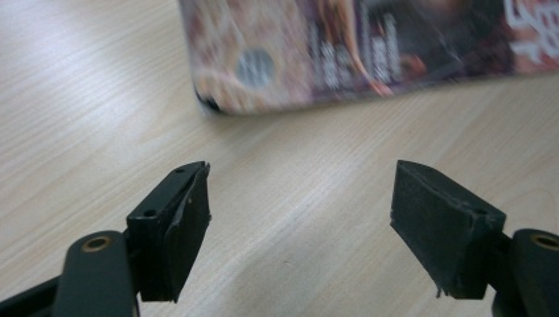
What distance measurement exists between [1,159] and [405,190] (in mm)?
229

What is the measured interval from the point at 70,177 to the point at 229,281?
0.377 feet

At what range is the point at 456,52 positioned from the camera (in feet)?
0.616

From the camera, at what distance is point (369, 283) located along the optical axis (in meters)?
0.126

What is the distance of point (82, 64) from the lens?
226 millimetres

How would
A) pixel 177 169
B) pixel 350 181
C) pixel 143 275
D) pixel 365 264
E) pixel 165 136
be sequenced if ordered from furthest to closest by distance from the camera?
1. pixel 165 136
2. pixel 350 181
3. pixel 365 264
4. pixel 177 169
5. pixel 143 275

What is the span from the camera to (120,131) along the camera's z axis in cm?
18.4

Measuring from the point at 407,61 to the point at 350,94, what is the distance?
0.148 ft

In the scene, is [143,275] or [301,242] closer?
[143,275]

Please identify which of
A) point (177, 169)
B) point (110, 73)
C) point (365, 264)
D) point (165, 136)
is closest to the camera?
point (177, 169)

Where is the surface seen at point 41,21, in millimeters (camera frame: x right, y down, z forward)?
(-220, -126, 263)

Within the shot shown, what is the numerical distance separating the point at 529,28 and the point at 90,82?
310mm

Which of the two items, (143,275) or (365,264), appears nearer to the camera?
(143,275)

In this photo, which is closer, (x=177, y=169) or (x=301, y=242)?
(x=177, y=169)

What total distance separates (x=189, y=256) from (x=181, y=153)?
0.331ft

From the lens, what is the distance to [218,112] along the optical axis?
18.5 cm

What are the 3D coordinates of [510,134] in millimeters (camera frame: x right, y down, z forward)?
(131, -14, 161)

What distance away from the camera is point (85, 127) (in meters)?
0.187

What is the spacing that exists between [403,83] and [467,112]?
0.134 ft

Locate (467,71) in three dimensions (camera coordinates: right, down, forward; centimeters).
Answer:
(12.1, -5.6, 18.4)

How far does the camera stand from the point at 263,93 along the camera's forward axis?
0.176 meters

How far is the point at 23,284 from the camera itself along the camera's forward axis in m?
0.134

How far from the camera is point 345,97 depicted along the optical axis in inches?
7.09
